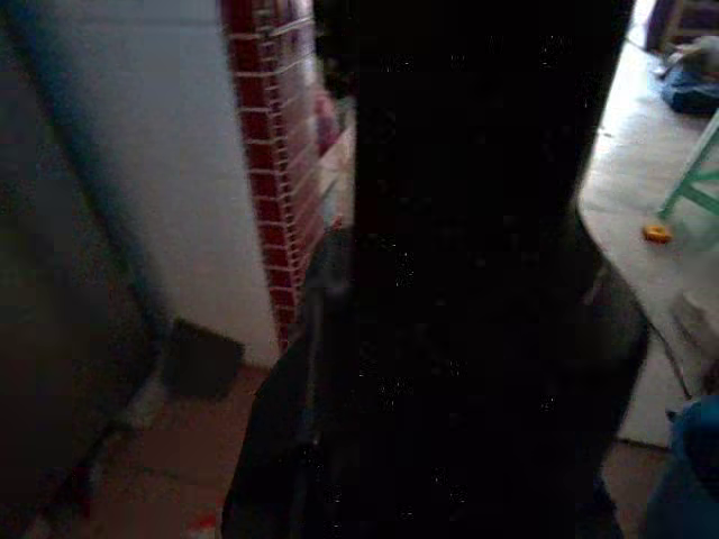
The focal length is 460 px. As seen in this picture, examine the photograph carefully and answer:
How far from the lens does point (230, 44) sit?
0.608m

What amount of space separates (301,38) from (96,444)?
32.24 inches

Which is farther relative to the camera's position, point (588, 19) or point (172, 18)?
point (172, 18)

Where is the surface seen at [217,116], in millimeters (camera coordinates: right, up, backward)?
(-214, 228, -684)

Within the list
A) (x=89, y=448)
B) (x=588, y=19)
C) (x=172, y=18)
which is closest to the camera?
(x=588, y=19)

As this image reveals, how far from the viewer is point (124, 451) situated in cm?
87.9

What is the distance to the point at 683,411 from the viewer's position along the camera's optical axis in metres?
0.677

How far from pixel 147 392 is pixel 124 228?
1.088 ft

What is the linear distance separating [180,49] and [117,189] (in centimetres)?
32.4

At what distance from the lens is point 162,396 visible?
94.5cm

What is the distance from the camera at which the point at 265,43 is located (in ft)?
1.969

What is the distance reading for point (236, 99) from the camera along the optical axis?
0.655 meters

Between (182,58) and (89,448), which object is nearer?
(182,58)

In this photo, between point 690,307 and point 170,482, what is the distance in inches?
46.82

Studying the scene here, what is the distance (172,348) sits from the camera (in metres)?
0.977

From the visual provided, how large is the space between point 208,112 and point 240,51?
0.118 m

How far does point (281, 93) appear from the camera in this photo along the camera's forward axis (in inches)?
26.22

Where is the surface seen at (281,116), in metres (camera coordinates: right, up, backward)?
(-0.117, 0.225, -0.677)

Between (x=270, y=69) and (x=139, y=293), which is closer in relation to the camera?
(x=270, y=69)

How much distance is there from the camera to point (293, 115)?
28.36 inches

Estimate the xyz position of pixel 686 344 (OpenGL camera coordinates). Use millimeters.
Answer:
(760, -177, -1054)

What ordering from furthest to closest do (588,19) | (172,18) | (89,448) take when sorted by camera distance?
(89,448) → (172,18) → (588,19)

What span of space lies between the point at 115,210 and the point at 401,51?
0.949 metres
